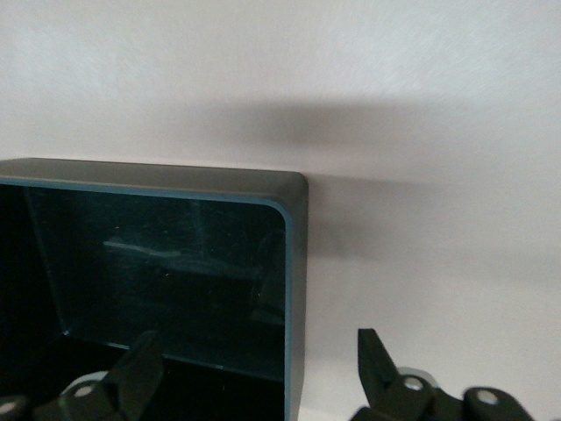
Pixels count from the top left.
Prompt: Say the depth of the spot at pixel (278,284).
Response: Roughly 31.3 cm

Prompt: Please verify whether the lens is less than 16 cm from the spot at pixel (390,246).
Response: No

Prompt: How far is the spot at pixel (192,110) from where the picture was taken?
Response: Roughly 28.1 cm

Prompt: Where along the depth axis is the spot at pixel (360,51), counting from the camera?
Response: Roughly 23.4 cm

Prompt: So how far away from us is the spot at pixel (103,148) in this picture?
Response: Roughly 31.6 cm

